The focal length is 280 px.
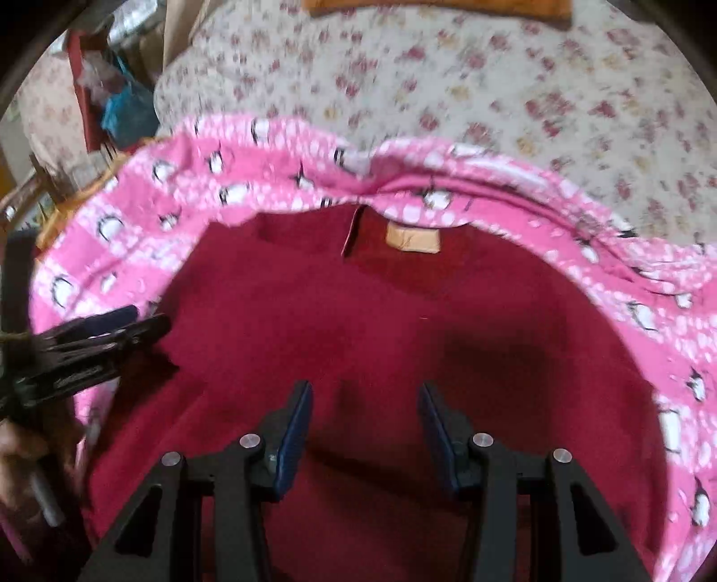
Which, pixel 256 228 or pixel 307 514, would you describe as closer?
pixel 307 514

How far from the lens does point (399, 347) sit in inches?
6.56

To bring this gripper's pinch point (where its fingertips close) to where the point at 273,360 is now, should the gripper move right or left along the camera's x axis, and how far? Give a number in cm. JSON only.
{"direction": "left", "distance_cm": 5.4}

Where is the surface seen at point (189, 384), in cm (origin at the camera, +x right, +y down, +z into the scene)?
(-10.8, 4.2, 14.7)

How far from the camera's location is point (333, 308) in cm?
18.5

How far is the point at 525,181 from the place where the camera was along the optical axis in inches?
8.31

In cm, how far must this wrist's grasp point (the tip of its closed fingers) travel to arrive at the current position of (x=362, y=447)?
3.1

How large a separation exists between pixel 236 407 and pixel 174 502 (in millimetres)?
93

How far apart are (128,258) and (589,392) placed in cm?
54.8

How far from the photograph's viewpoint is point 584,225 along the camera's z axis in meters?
0.213

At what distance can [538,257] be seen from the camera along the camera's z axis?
163 mm

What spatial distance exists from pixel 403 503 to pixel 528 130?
0.372 meters

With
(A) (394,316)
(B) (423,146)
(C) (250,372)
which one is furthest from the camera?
(B) (423,146)

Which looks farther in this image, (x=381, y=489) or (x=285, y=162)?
(x=285, y=162)

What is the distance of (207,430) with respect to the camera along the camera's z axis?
0.412 ft

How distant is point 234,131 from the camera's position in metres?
0.351

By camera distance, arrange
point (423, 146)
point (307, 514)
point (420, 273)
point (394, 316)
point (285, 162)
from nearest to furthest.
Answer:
point (307, 514), point (394, 316), point (420, 273), point (423, 146), point (285, 162)

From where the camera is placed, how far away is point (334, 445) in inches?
5.23

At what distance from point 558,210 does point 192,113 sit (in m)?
0.688

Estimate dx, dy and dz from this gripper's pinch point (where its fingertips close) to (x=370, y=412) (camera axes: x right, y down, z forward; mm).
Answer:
(4, 15, 15)

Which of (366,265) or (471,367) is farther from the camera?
(366,265)

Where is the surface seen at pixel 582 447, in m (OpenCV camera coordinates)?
(0.128, 0.075, 0.108)

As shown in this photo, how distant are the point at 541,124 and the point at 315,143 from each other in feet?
0.914

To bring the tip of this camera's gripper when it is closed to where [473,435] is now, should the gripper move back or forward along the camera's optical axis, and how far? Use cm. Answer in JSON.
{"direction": "back", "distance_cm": 5.2}

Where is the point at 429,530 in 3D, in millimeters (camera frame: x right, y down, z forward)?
(33, 104, 102)

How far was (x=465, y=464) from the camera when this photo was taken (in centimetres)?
6.9

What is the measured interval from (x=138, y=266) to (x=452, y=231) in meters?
0.381
